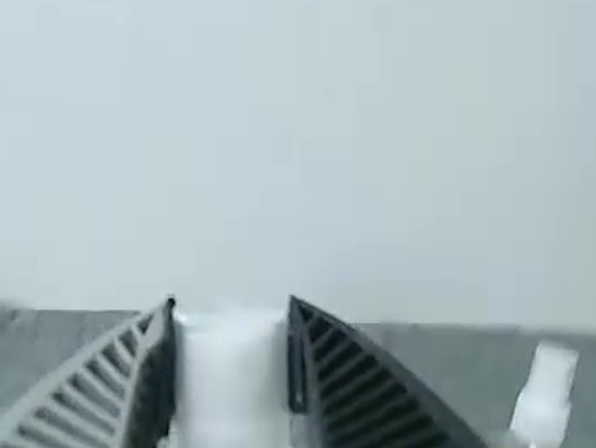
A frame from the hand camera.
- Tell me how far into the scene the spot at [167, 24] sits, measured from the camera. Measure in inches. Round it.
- around 19 in
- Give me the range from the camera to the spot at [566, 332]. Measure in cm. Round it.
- around 57 cm
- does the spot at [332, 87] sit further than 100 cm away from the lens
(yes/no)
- no
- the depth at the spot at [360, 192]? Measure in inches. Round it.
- around 21 in
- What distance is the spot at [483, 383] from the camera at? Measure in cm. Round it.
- around 50 cm
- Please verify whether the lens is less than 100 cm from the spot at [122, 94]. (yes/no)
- yes
